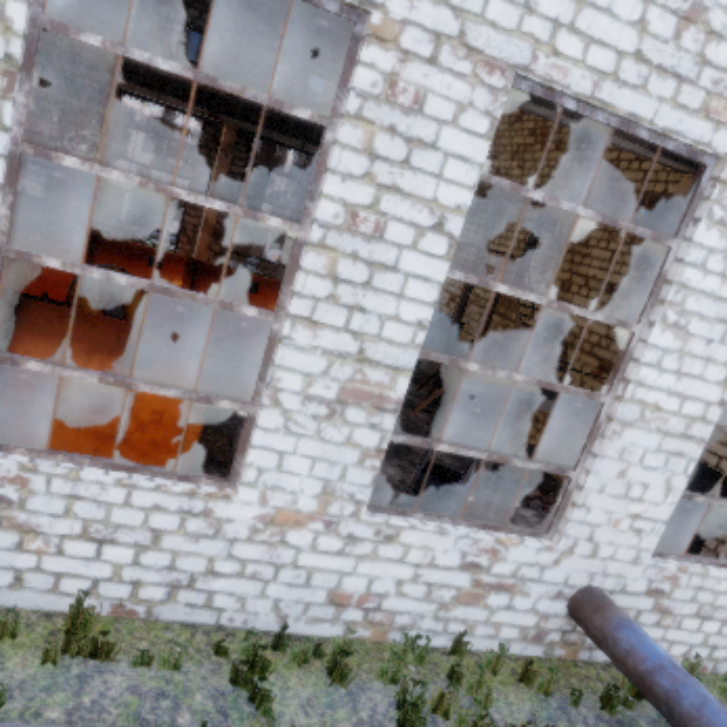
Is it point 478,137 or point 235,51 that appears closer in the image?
point 478,137

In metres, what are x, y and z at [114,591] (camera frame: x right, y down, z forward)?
(-2.91, 2.66, 7.40)

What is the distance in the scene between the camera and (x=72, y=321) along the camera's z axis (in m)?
9.77

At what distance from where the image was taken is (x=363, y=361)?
7.55 metres

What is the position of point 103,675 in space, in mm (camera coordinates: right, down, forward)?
(-2711, 3256, 6555)

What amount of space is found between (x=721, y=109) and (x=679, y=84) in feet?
2.12

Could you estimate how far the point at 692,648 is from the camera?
10.6 m

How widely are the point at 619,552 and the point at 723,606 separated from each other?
2443mm

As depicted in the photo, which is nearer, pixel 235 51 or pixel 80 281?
pixel 80 281

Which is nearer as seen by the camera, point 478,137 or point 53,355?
point 478,137

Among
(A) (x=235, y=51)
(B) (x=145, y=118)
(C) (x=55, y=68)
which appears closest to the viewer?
(C) (x=55, y=68)

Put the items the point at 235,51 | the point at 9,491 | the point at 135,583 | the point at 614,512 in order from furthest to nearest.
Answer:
the point at 235,51
the point at 614,512
the point at 135,583
the point at 9,491

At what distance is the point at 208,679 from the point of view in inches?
276

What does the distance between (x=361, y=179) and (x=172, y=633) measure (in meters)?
5.54

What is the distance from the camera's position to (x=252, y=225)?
2479cm

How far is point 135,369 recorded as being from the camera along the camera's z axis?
385 inches

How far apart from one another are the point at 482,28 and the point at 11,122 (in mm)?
4555

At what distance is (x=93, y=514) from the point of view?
708cm

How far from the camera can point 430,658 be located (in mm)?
8348

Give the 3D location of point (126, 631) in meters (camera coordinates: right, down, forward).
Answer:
(-2.74, 3.10, 7.31)

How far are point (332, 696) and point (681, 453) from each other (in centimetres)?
565

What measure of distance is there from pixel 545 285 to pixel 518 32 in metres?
13.6

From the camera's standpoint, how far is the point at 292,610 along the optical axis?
819cm
